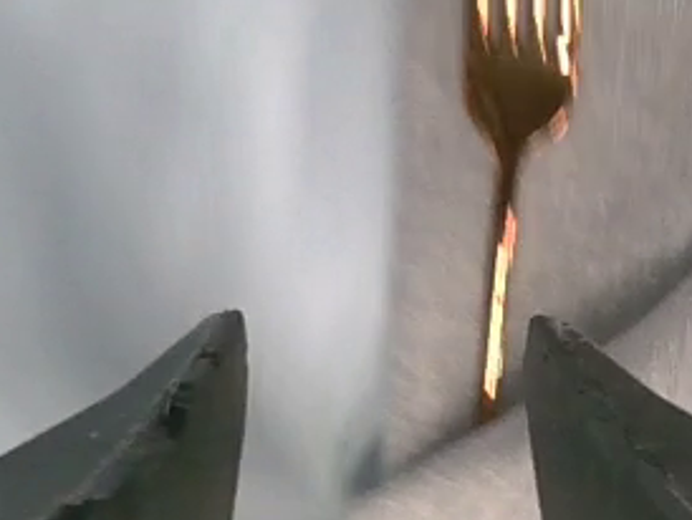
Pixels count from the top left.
Query: what is distance of pixel x=49, y=59 to the camera
Answer in a sentence.
Result: Pixel x=49, y=59 has a depth from the camera of 236 millimetres.
Query: Work out how far pixel x=319, y=266 is from the camera's viewpoint. Answer in a sentence.
Result: The image puts pixel x=319, y=266 at a depth of 245 millimetres.
Query: How far into the scene is pixel x=309, y=432, counting from the camera? Answer in a sentence.
Result: The range from the camera to pixel x=309, y=432 is 265 millimetres.
